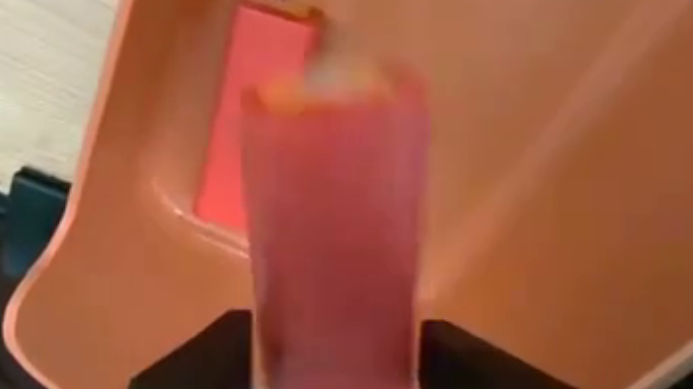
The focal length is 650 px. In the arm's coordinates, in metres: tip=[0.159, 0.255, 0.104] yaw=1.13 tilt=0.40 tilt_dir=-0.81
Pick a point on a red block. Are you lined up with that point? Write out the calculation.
Red block: at (330, 259)
Where the gripper would land: (337, 332)
Offset right in the image ~ -0.002 m
Offset up in the image ~ 0.019 m
Image right, in the arm's axes = (cos(yaw), sin(yaw)) = (cos(1.13), sin(1.13)) = (0.427, 0.904)
Image up, in the arm's axes = (-sin(yaw), cos(yaw)) = (-0.904, 0.427)
Move = offset right * image right + offset up * image up = -0.002 * (0.427, 0.904) + 0.019 * (-0.904, 0.427) = (-0.018, 0.006) m
New position = tip + move = (0.159, 0.255) + (-0.018, 0.006) = (0.141, 0.261) m
Length of the move = sqrt((-0.018)**2 + 0.006**2) = 0.019 m
Lined up (within 0.02 m)? 0.019 < 0.02, so yes
